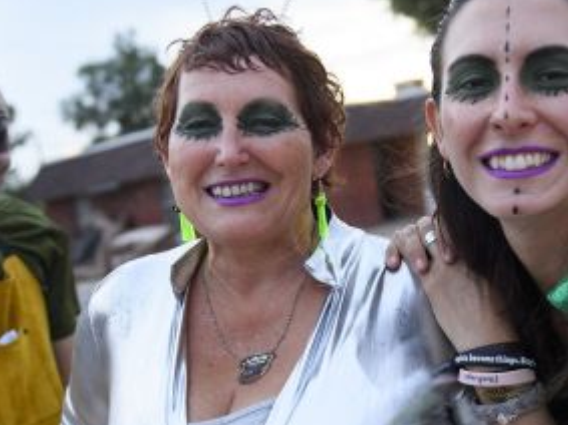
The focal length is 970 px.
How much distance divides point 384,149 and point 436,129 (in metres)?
0.63

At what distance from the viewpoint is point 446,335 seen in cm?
158

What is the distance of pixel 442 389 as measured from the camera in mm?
1555

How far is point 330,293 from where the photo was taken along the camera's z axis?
1.70 metres

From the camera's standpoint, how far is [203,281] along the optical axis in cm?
192

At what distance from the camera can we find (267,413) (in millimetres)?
1582

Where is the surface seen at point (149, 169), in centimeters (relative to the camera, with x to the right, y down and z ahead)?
(-415, -132, 3044)

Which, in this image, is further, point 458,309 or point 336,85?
point 336,85

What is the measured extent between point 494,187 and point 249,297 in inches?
22.4

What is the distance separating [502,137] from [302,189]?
44 cm

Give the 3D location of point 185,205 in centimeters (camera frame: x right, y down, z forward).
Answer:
(-18, -1, 178)

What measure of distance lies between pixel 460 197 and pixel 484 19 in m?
0.33

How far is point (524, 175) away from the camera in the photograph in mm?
1434

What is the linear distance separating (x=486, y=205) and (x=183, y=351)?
0.63 m

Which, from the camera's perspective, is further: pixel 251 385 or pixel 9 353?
pixel 9 353

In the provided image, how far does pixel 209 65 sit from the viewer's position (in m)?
1.75

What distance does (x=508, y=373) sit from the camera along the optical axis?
1.42 m

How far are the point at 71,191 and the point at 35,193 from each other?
244 cm

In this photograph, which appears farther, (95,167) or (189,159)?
(95,167)

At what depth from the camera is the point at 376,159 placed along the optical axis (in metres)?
2.42

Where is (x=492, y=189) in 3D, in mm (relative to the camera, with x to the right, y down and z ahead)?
(315, -35, 1457)

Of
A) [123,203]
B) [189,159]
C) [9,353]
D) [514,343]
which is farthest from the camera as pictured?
[123,203]

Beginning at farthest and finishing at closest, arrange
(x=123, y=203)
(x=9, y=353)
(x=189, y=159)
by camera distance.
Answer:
1. (x=123, y=203)
2. (x=9, y=353)
3. (x=189, y=159)
